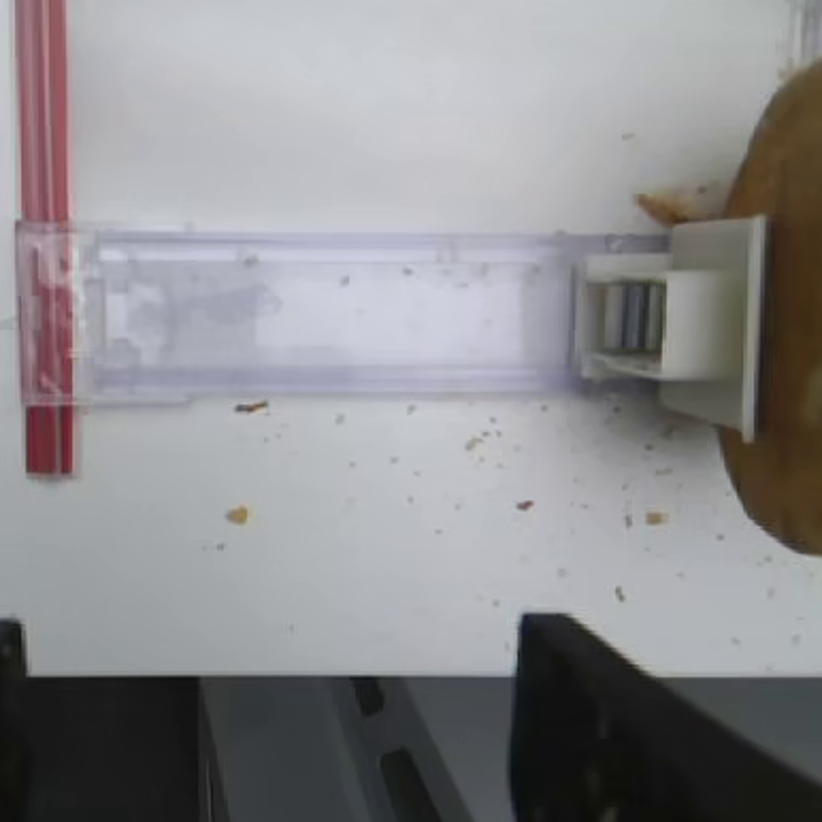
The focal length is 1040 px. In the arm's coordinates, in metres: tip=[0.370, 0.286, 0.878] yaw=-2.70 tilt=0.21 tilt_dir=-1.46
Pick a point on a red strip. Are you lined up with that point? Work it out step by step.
Red strip: pixel (43, 224)
Going straight down, the gripper lands at: (229, 483)
Gap right in the picture ≈ -0.039 m
Gap up in the picture ≈ 0.057 m
Picture right, in the arm's axes = (cos(yaw), sin(yaw)) = (cos(-2.70), sin(-2.70)) = (-0.904, -0.427)
Picture up, in the arm's axes = (-sin(yaw), cos(yaw)) = (0.427, -0.904)
Move = gap right × picture right + gap up × picture up = -0.039 × (-0.904, -0.427) + 0.057 × (0.427, -0.904) = (0.060, -0.035) m
New position = tip + move = (0.370, 0.286) + (0.060, -0.035) = (0.430, 0.251) m
Distance to move = √(0.060² + (-0.035)²) = 0.069 m
Lined up (within 0.02 m)? 0.069 ≥ 0.02, so no
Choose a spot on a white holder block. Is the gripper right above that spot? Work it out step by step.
White holder block: pixel (691, 318)
Going straight down, the gripper lands at: (229, 483)
Gap right in the picture ≈ 0.081 m
Gap up in the picture ≈ 0.039 m
Picture right, in the arm's axes = (cos(yaw), sin(yaw)) = (cos(-2.70), sin(-2.70)) = (-0.904, -0.427)
Picture up, in the arm's axes = (-sin(yaw), cos(yaw)) = (0.427, -0.904)
Move = gap right × picture right + gap up × picture up = 0.081 × (-0.904, -0.427) + 0.039 × (0.427, -0.904) = (-0.057, -0.070) m
New position = tip + move = (0.370, 0.286) + (-0.057, -0.070) = (0.313, 0.216) m
Distance to move = √((-0.057)² + (-0.070)²) = 0.090 m
Lined up (within 0.02 m)? 0.090 ≥ 0.02, so no
